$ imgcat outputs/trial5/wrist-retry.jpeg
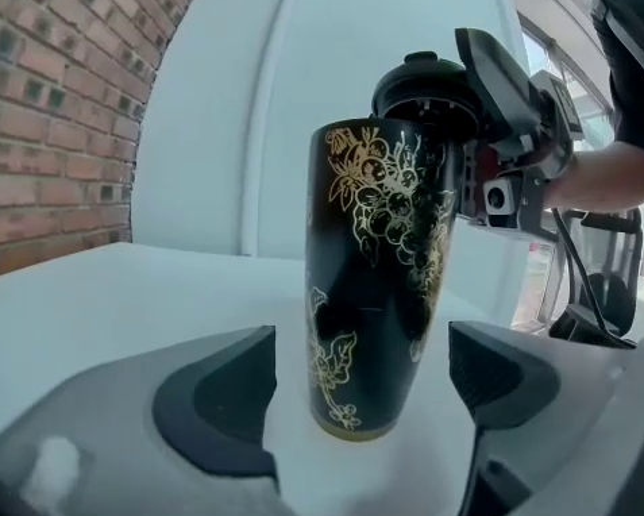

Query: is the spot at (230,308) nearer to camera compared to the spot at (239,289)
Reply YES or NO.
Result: YES
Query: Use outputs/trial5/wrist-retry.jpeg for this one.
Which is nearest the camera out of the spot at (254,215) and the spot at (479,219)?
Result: the spot at (479,219)
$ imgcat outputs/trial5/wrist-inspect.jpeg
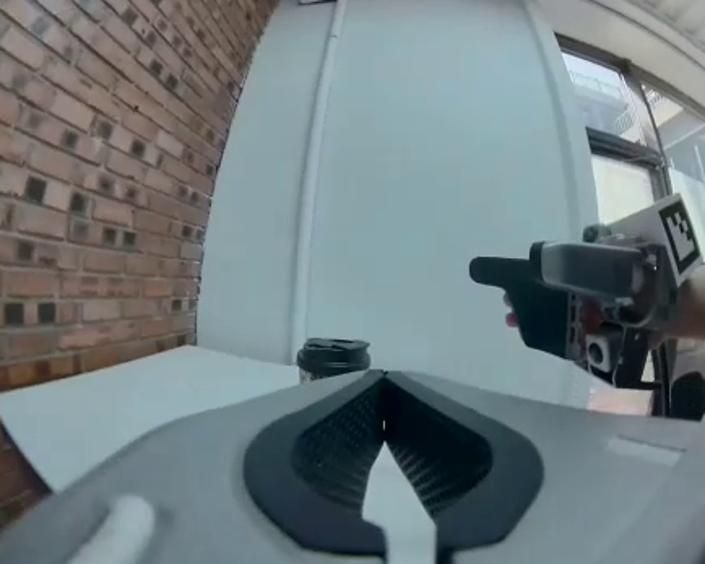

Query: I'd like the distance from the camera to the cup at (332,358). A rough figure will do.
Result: roughly 267 millimeters
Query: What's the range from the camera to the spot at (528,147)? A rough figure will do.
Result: roughly 613 millimeters
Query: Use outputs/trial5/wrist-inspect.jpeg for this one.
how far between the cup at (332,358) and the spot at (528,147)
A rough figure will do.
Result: roughly 867 millimeters
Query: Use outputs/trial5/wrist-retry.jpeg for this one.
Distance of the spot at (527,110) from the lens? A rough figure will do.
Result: roughly 60 millimeters
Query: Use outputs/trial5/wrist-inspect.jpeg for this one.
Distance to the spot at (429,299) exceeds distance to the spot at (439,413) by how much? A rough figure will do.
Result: roughly 605 millimeters
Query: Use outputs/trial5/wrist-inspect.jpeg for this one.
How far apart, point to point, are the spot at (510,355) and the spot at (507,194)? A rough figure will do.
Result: roughly 494 millimeters
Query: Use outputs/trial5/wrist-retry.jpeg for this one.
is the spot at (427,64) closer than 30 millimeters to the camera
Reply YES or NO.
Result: NO
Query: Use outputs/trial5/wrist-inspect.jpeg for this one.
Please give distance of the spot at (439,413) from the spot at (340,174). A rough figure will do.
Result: roughly 753 millimeters
